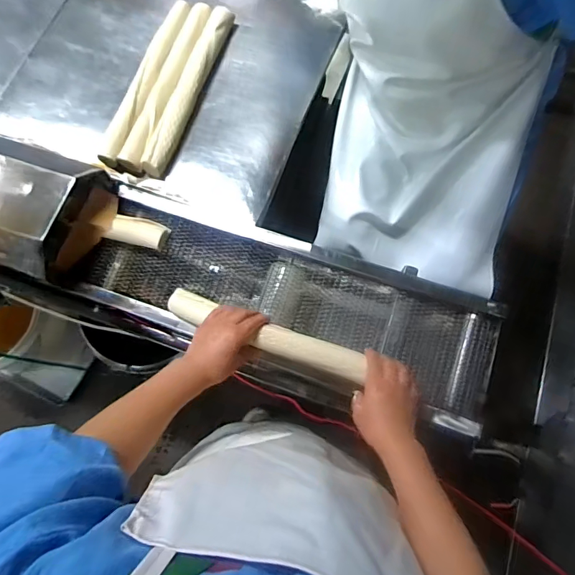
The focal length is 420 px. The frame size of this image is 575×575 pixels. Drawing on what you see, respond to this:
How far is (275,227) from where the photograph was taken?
117.9 centimetres

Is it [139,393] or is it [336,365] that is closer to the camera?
[139,393]

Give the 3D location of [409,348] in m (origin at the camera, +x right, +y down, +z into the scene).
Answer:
(0.207, 0.104, 0.711)

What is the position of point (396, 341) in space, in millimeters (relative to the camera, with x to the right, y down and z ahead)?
(185, 93, 716)

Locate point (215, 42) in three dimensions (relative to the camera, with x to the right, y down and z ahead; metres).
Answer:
(-0.145, -0.494, 0.846)

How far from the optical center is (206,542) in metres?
0.274

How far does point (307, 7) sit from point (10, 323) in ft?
3.921

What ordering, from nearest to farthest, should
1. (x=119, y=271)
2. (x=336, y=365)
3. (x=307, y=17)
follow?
1. (x=336, y=365)
2. (x=119, y=271)
3. (x=307, y=17)

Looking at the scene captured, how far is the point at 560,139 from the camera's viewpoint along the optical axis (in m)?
1.414

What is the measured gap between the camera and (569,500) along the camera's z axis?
2.201 feet

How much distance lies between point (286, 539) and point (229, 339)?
0.363m

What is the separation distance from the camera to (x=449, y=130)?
0.821 meters

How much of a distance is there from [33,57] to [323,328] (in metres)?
0.838

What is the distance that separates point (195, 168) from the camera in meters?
0.804

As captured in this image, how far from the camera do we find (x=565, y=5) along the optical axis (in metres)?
0.617

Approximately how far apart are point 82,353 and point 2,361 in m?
0.267

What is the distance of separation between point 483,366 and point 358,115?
57.1 centimetres

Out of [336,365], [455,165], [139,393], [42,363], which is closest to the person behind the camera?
[139,393]

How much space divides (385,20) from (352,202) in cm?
32.3

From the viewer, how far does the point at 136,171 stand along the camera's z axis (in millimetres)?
811

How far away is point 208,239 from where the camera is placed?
30.00 inches

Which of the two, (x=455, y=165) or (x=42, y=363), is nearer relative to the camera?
(x=455, y=165)

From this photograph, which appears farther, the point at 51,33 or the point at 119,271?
the point at 51,33
